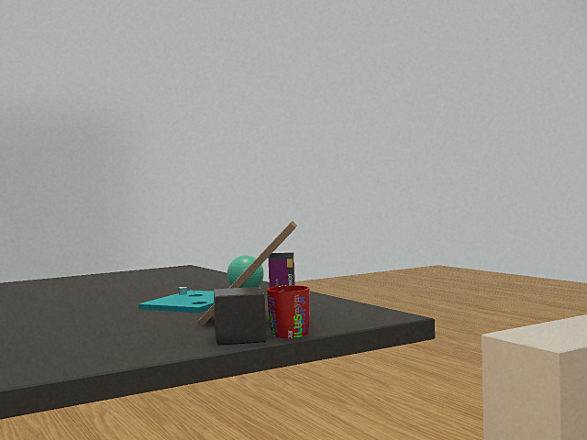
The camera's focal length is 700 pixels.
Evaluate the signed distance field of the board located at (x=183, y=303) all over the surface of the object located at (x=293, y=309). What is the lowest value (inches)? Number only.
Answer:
7.9
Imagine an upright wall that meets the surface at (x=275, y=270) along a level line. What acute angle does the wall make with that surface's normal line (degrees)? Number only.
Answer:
90
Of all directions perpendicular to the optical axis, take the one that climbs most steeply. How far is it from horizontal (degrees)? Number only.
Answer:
87
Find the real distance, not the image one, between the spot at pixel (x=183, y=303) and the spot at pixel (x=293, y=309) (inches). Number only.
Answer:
11.7
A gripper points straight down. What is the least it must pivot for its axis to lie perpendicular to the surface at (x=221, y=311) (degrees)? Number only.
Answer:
90
